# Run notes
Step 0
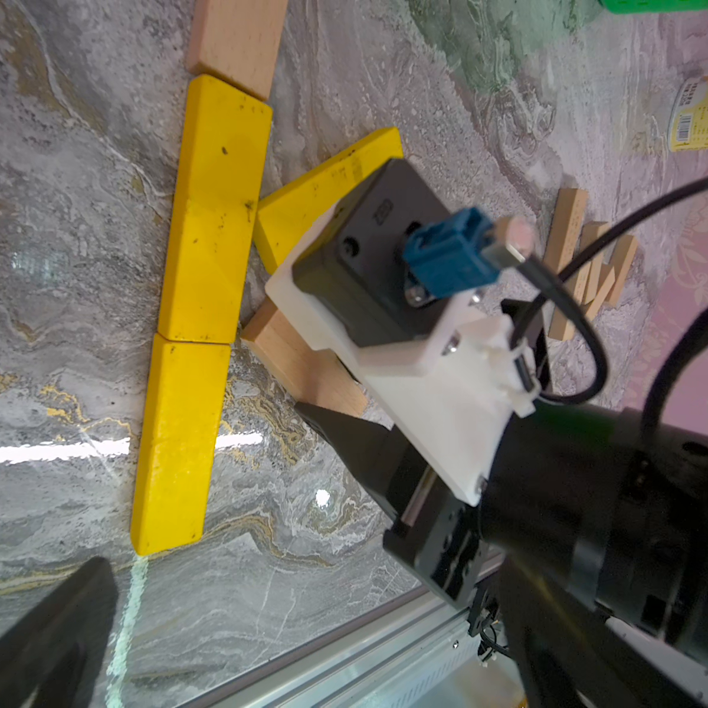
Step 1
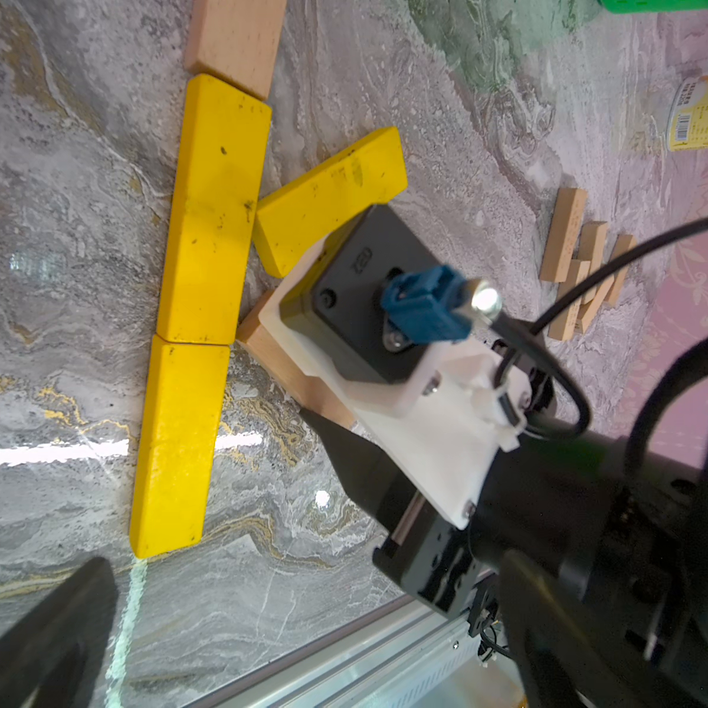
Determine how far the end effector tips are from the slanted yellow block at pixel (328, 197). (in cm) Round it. 14
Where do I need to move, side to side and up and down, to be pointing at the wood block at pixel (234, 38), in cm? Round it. 3 to the left / 12 up
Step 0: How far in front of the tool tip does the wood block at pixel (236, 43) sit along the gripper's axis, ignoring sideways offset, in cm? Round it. 11
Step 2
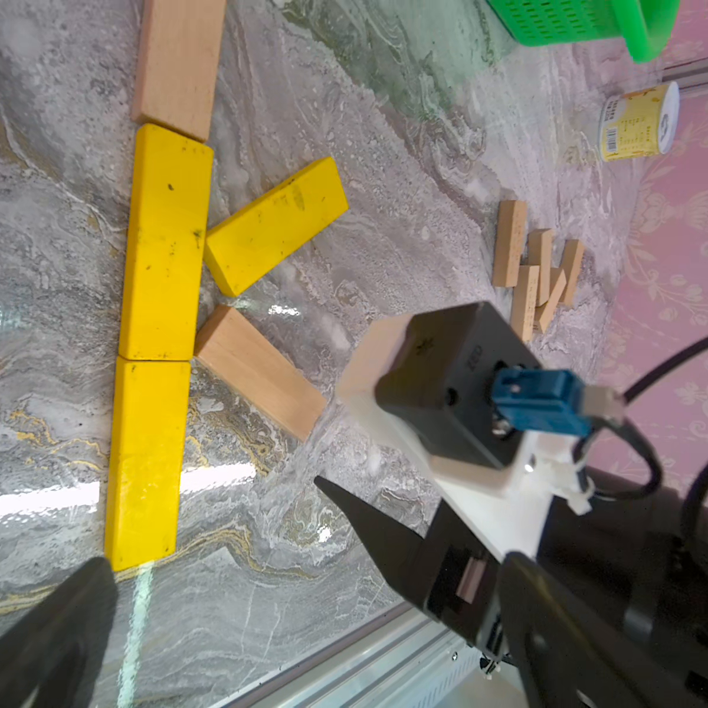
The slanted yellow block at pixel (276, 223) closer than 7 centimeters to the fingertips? no
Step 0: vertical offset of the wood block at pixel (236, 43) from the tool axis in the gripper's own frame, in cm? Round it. 11 up
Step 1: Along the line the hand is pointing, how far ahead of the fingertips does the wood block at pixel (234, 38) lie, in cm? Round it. 11
